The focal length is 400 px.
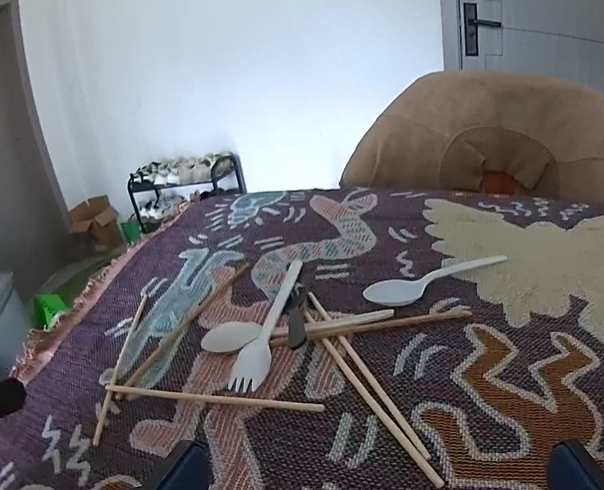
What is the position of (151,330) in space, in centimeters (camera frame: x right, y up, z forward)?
(-14.6, -7.4, 36.1)

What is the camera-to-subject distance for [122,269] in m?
0.49

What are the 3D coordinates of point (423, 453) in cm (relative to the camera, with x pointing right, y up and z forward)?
(6.6, -11.5, 19.5)

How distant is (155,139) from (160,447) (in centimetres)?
222.5

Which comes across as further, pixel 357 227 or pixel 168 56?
pixel 168 56

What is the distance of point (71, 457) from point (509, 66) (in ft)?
5.70

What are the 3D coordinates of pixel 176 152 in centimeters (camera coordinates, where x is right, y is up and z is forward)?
(-71.5, 54.1, 217.3)

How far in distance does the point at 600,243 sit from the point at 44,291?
2.82m

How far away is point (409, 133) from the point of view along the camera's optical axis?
689 mm

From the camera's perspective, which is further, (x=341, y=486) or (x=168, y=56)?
(x=168, y=56)

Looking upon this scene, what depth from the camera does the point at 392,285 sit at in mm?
331

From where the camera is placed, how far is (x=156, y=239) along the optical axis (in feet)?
1.79

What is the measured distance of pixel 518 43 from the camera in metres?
1.30

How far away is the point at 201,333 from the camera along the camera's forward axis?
1.126 ft

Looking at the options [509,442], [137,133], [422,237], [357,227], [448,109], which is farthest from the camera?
[137,133]

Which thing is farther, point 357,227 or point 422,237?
point 357,227

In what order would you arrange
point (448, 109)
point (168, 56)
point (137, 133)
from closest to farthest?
point (448, 109)
point (168, 56)
point (137, 133)

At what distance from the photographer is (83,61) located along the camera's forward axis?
6.809ft

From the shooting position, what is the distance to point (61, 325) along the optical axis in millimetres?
401

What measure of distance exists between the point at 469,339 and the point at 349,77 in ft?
5.27

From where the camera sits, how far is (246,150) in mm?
2017

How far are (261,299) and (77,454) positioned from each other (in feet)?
0.69

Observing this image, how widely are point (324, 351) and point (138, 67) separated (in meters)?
2.23
